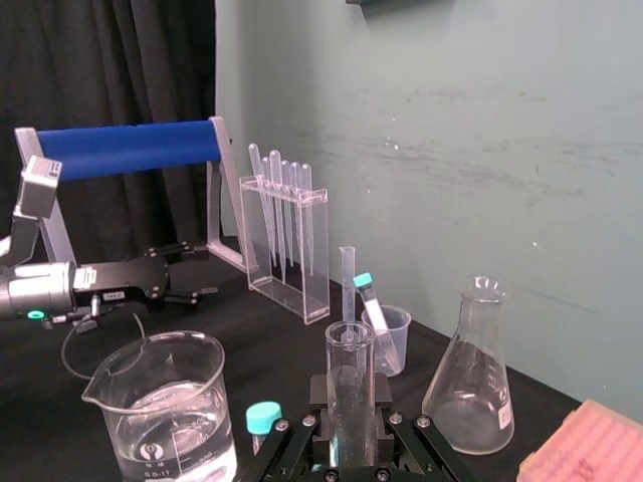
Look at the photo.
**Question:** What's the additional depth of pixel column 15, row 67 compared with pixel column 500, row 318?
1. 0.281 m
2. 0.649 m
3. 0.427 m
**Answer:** 2

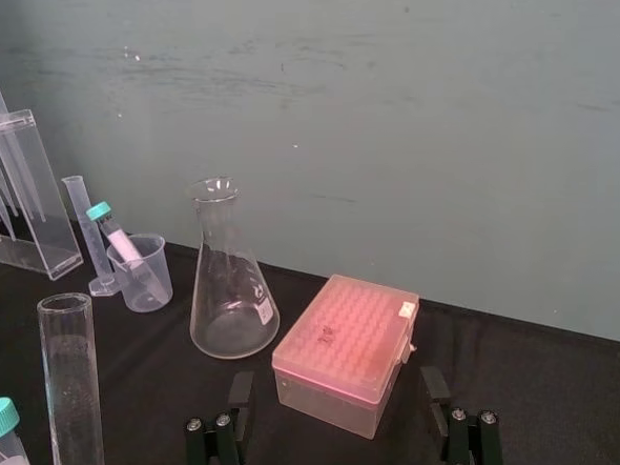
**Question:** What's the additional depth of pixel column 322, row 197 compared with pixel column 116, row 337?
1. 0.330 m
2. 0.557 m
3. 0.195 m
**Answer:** 1

